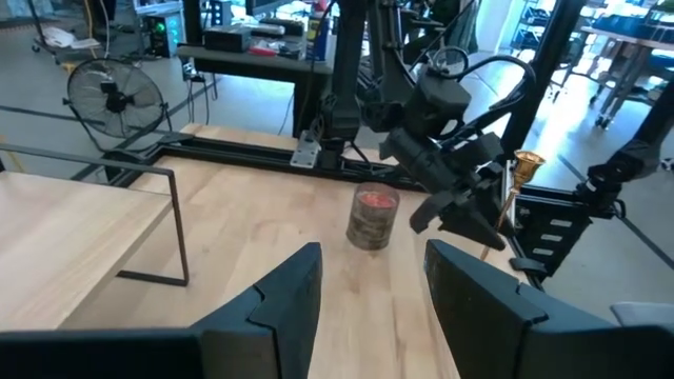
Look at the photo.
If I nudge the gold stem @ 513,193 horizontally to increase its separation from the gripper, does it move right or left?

right

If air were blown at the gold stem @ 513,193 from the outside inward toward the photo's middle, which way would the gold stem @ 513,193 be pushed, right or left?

left

